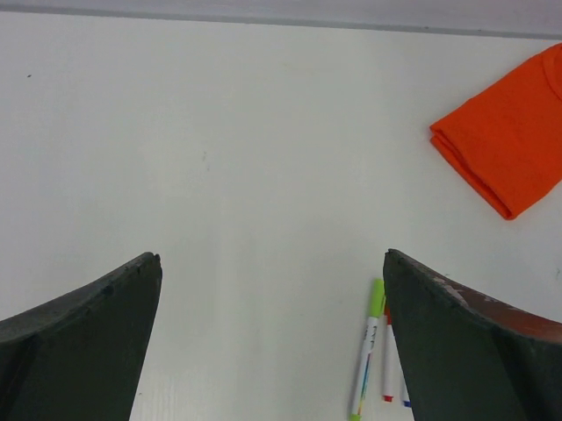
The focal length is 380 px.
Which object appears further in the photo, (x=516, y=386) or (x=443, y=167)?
(x=443, y=167)

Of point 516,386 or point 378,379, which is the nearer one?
point 516,386

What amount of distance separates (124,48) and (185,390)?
17.54 inches

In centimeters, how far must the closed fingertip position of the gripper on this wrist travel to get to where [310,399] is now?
25.8

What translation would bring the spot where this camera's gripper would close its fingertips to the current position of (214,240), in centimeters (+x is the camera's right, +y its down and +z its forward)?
(-6.8, 1.4, 26.0)

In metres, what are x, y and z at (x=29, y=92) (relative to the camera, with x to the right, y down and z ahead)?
(-0.318, -0.149, 0.472)

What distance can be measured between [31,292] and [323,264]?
0.30 metres

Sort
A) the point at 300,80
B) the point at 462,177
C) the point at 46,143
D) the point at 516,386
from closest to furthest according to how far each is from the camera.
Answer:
1. the point at 516,386
2. the point at 46,143
3. the point at 462,177
4. the point at 300,80

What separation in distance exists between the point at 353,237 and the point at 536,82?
0.37 meters

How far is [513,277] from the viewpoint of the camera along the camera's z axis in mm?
425

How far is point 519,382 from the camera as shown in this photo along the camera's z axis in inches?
2.59

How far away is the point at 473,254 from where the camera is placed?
43.3 cm

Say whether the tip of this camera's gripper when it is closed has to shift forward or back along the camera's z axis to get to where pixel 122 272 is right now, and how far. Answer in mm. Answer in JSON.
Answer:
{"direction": "back", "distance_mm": 31}

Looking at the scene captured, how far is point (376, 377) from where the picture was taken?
14.34 inches

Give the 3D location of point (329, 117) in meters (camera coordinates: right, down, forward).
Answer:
(0.064, -0.122, 0.500)

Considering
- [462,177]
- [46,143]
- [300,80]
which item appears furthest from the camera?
[300,80]

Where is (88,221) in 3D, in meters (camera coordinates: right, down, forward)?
(-0.208, 0.012, 0.405)

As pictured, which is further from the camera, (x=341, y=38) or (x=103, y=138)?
(x=341, y=38)

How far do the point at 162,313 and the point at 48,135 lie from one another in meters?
0.26

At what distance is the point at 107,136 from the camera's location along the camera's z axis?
45.4 cm

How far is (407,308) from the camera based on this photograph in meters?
0.12

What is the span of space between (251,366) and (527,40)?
646 mm

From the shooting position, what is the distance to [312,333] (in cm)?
37.8

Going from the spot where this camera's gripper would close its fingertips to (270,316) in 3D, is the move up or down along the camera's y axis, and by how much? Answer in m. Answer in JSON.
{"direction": "down", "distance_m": 0.087}

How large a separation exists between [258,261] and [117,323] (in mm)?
299

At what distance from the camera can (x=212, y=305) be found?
379mm

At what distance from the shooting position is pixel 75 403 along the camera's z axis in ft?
0.28
